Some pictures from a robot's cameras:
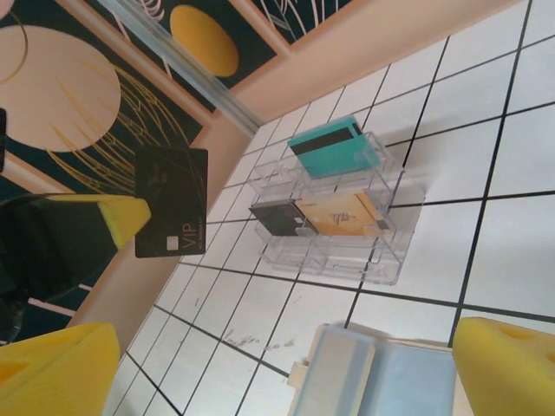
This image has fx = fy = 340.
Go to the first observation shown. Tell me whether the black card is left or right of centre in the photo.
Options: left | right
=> left
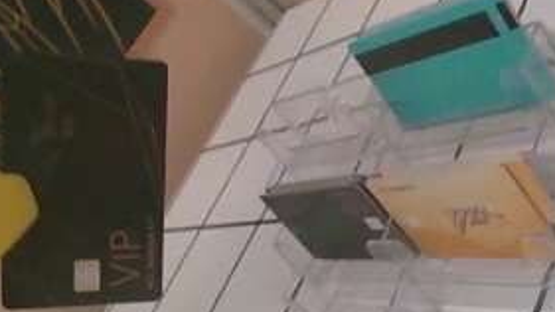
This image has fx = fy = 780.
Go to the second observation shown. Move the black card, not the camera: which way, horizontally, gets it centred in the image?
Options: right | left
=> right
